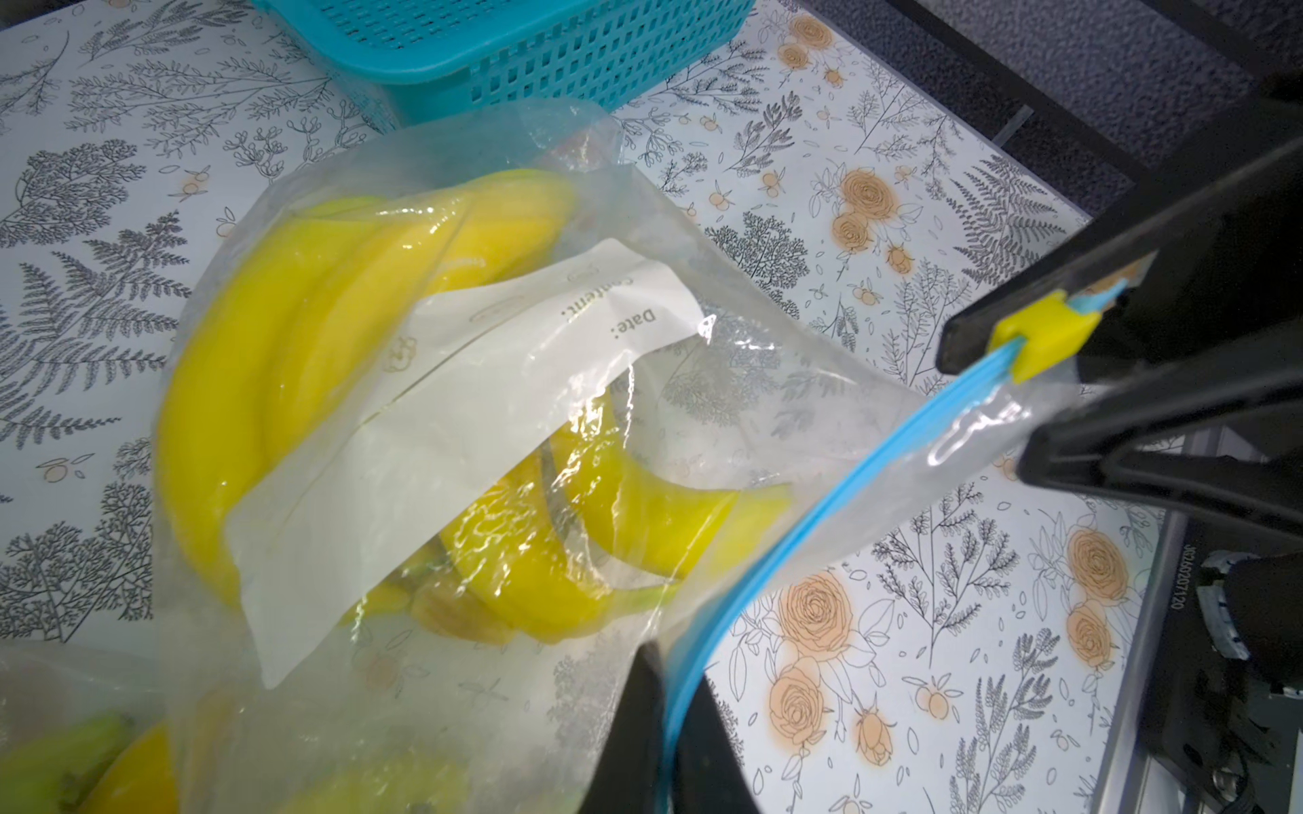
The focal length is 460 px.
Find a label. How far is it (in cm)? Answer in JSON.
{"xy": [499, 354], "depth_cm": 13.9}
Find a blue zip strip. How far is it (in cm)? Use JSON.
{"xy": [694, 640], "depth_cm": 8.5}
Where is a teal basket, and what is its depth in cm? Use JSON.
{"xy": [423, 60], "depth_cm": 17.4}
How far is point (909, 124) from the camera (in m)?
0.381
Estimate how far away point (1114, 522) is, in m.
0.280
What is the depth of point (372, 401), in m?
0.138
